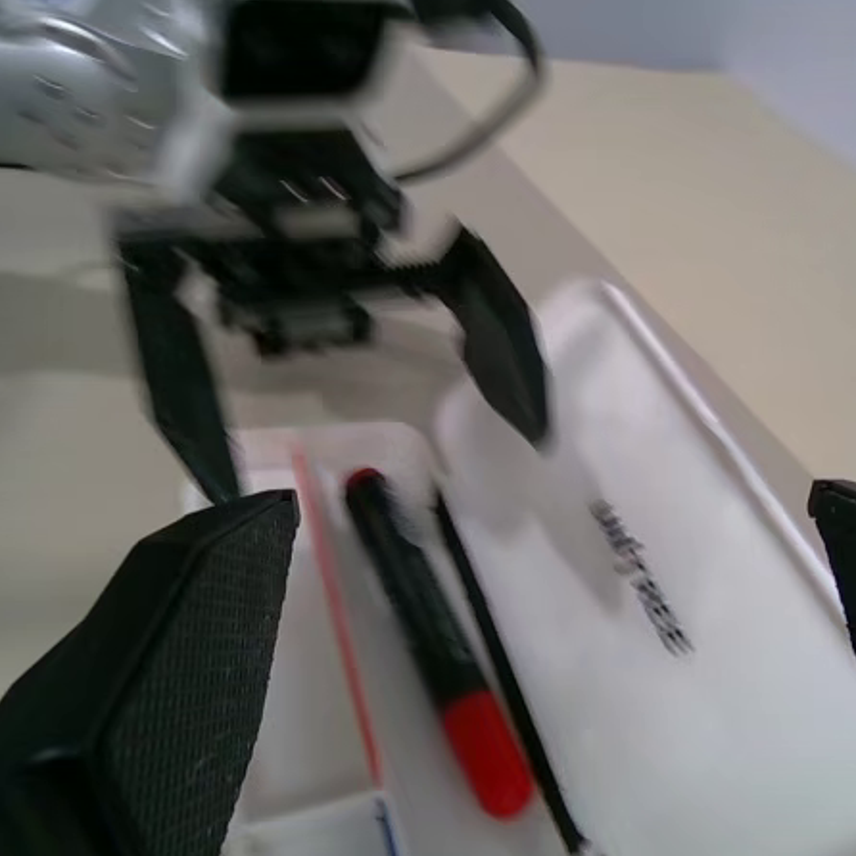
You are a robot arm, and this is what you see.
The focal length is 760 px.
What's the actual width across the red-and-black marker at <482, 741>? 1.6 cm.
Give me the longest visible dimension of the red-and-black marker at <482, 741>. 12.2 cm.
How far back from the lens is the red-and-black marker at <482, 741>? 21.5 cm.
